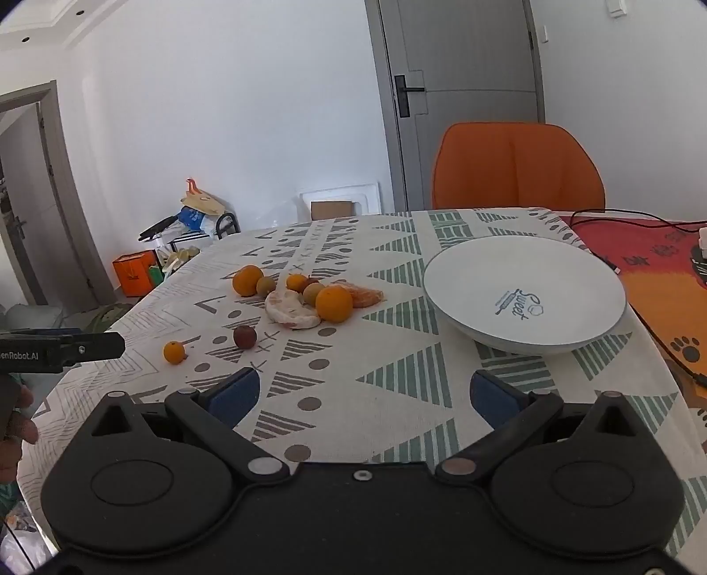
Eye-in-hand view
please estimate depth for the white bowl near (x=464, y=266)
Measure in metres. The camera sees the white bowl near (x=464, y=266) at a depth of 0.354 metres.
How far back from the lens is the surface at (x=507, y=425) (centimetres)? Seen from the camera, the surface at (x=507, y=425) lies at a depth of 6.9 centimetres.
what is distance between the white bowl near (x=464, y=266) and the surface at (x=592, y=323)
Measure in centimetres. As the crow flies, the white bowl near (x=464, y=266) to the surface at (x=592, y=323) is 15.6 centimetres.
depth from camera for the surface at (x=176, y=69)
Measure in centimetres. From where the picture was taken, the surface at (x=176, y=69) is about 147.6 centimetres away.
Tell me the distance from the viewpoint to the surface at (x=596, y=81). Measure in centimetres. The z-distance from the camera to the surface at (x=596, y=81) is 80.8 centimetres.
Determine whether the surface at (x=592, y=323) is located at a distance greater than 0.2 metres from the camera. yes
